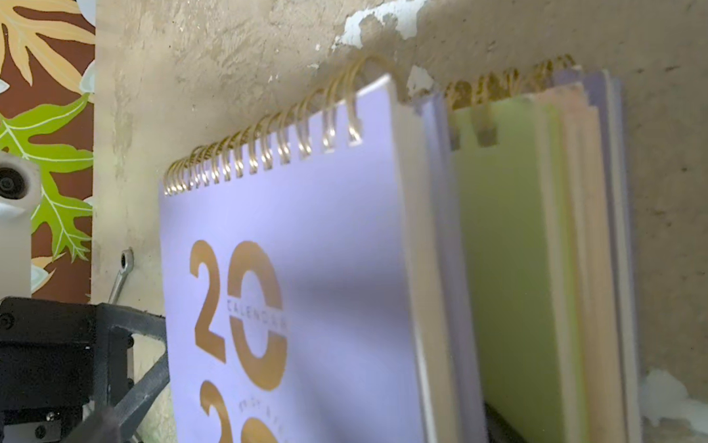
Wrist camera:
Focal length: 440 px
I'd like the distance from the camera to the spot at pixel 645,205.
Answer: About 136 mm
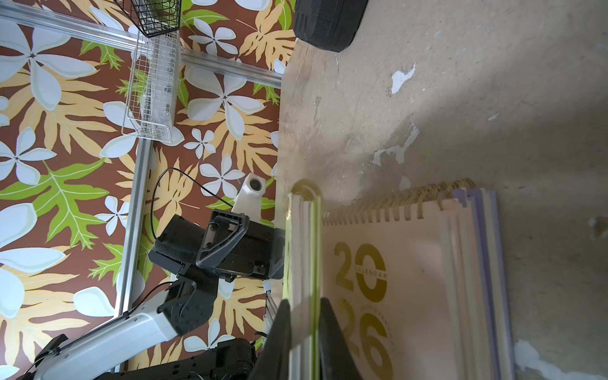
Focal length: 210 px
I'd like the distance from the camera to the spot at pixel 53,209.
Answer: About 573 mm
